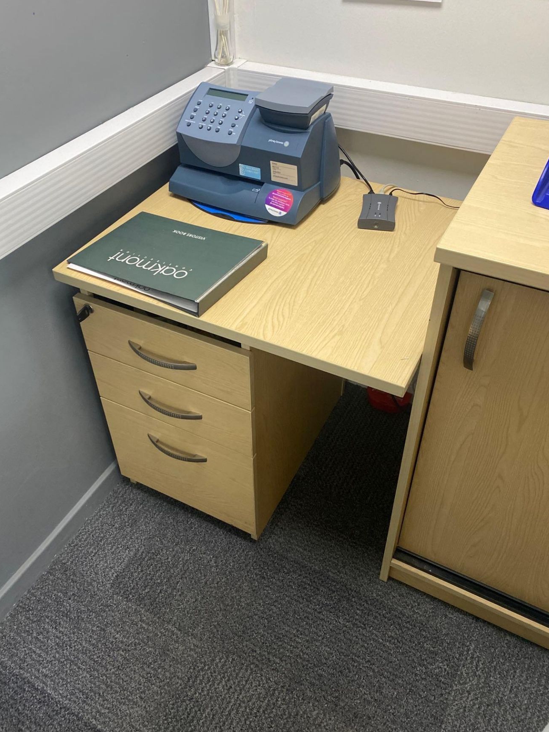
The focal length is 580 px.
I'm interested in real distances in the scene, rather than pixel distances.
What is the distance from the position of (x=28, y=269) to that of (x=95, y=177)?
0.78 feet

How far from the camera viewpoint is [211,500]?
148 centimetres

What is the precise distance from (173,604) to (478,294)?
40.5 inches

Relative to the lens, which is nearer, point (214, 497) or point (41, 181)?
point (41, 181)

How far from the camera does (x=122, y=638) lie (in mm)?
1358

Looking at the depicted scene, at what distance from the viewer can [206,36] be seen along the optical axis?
1495mm

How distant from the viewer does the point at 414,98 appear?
1.35m

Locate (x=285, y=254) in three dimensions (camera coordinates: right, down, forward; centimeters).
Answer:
(2, -23, 122)

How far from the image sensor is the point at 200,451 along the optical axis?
138 cm

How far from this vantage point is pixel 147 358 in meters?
1.24

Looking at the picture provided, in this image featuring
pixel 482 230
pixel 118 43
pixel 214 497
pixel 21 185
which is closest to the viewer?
pixel 482 230

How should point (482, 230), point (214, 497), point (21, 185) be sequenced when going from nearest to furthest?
point (482, 230) < point (21, 185) < point (214, 497)

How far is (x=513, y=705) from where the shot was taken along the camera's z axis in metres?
1.26

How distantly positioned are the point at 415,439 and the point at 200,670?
71 centimetres

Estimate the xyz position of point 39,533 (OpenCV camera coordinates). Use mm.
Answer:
(-580, 414, 1439)

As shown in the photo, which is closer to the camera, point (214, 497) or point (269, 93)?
point (269, 93)

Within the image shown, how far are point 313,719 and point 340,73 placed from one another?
4.89 feet

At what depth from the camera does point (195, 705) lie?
1.26m

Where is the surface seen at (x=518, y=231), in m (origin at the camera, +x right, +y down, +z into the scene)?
(0.35, -0.20, 0.85)

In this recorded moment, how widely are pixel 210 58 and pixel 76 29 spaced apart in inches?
19.8

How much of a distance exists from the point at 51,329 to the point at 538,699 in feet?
4.31

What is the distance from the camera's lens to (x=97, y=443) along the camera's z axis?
1.55 metres

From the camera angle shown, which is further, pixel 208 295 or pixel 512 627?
pixel 512 627
